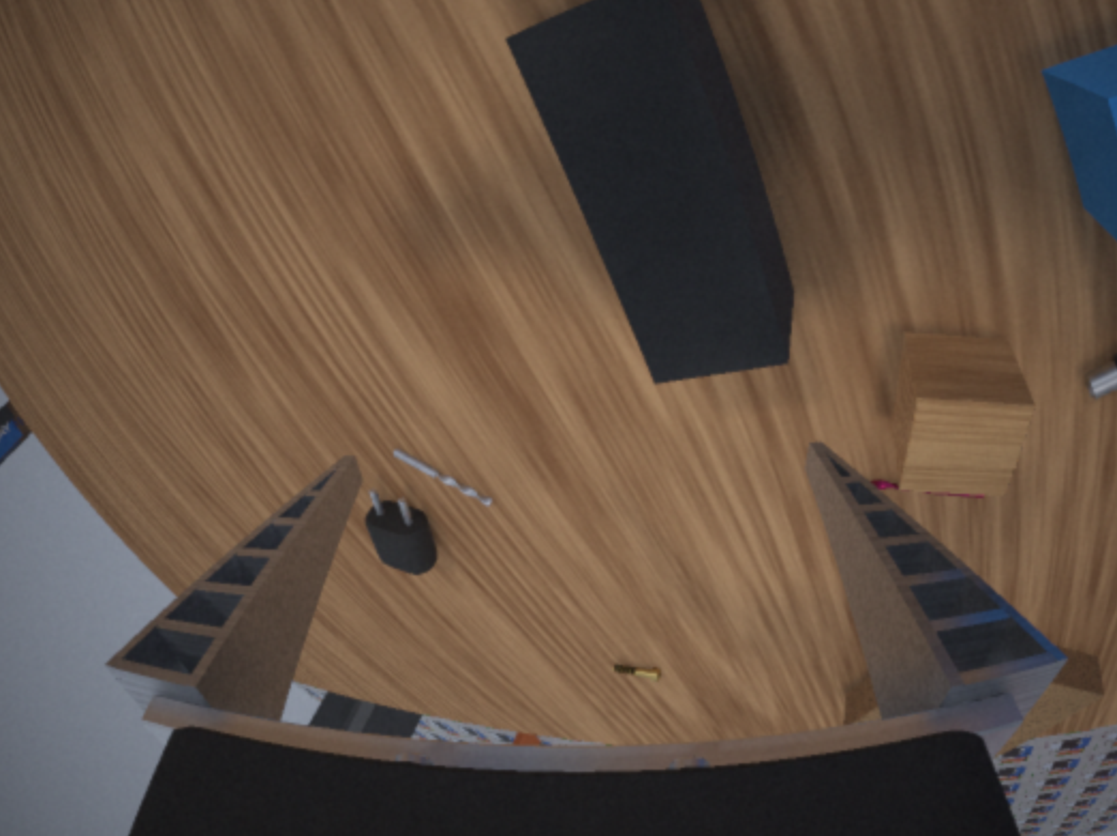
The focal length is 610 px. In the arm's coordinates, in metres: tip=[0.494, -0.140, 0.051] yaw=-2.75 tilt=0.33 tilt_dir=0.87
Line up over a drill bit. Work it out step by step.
Drill bit: pixel (435, 473)
Where the gripper would land: (660, 289)
Offset right in the picture ≈ -0.112 m
Offset up in the picture ≈ -0.112 m
Picture right, in the arm's axes = (cos(yaw), sin(yaw)) = (cos(-2.75), sin(-2.75)) = (-0.924, -0.382)
Picture up, in the arm's axes = (-sin(yaw), cos(yaw)) = (0.382, -0.924)
Move = offset right × picture right + offset up × picture up = -0.112 × (-0.924, -0.382) + (-0.112) × (0.382, -0.924) = (0.061, 0.146) m
New position = tip + move = (0.494, -0.140) + (0.061, 0.146) = (0.555, 0.006) m
Length of the move = √(0.061² + 0.146²) = 0.158 m
Lined up before moving (within 0.02 m)? 0.158 ≥ 0.02, so no
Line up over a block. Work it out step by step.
Block: pixel (664, 176)
Where the gripper would land: (660, 289)
Offset right in the picture ≈ 0.010 m
Offset up in the picture ≈ 0.053 m
Picture right, in the arm's axes = (cos(yaw), sin(yaw)) = (cos(-2.75), sin(-2.75)) = (-0.924, -0.382)
Picture up, in the arm's axes = (-sin(yaw), cos(yaw)) = (0.382, -0.924)
Move = offset right × picture right + offset up × picture up = 0.010 × (-0.924, -0.382) + 0.053 × (0.382, -0.924) = (0.011, -0.053) m
New position = tip + move = (0.494, -0.140) + (0.011, -0.053) = (0.505, -0.193) m
Length of the move = √(0.011² + (-0.053)²) = 0.054 m
Lined up before moving (within 0.02 m)? 0.054 ≥ 0.02, so no
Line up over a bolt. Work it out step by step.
Bolt: pixel (638, 670)
Where the gripper would land: (660, 289)
Offset right in the picture ≈ -0.008 m
Offset up in the picture ≈ -0.265 m
Picture right, in the arm's axes = (cos(yaw), sin(yaw)) = (cos(-2.75), sin(-2.75)) = (-0.924, -0.382)
Picture up, in the arm's axes = (-sin(yaw), cos(yaw)) = (0.382, -0.924)
Move = offset right × picture right + offset up × picture up = -0.008 × (-0.924, -0.382) + (-0.265) × (0.382, -0.924) = (-0.094, 0.248) m
New position = tip + move = (0.494, -0.140) + (-0.094, 0.248) = (0.400, 0.108) m
Length of the move = √((-0.094)² + 0.248²) = 0.265 m
Lined up before moving (within 0.02 m)? 0.265 ≥ 0.02, so no
